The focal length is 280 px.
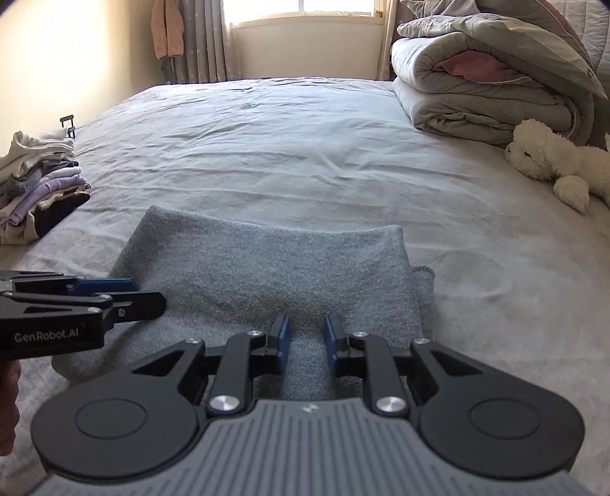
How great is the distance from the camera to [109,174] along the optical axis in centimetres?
42.3

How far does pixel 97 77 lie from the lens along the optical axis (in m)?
1.370

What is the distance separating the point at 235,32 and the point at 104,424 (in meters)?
2.738

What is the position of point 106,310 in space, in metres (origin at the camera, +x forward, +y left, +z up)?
(0.122, 0.108, -0.030)

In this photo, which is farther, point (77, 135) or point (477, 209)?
point (77, 135)

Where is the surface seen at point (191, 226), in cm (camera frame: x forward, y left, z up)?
(21.4, 9.3, 2.2)

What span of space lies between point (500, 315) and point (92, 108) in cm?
244.7

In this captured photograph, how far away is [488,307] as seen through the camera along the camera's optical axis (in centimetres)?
20.0

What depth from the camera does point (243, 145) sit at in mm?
474

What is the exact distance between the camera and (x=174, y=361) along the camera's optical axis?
76 mm

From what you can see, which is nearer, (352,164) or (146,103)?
(352,164)

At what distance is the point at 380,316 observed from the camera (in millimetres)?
145

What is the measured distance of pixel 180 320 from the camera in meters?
0.156

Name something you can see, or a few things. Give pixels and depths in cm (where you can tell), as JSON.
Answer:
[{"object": "grey knit garment", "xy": [275, 267], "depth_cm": 18.1}, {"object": "white plush dog", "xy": [552, 160]}]

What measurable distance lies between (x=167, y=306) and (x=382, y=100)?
88.2cm

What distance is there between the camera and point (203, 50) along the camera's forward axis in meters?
1.883

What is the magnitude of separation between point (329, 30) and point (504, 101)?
79.18 inches

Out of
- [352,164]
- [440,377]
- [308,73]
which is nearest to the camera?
[440,377]
